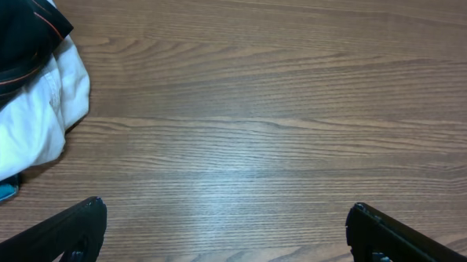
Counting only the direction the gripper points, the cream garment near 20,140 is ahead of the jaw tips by 0.135 m.
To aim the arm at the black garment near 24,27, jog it 0.184 m to the left and 0.048 m up.
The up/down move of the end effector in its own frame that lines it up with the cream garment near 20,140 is 0.048 m down.
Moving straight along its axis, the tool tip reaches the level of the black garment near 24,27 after 0.171 m.
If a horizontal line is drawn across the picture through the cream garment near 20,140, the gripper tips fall below it.
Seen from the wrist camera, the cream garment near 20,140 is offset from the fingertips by 0.196 m to the left.
